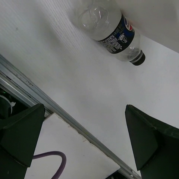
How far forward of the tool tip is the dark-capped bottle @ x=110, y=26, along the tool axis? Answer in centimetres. 12.6 cm along the approach axis.
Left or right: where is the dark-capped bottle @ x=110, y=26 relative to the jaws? Easy: right.
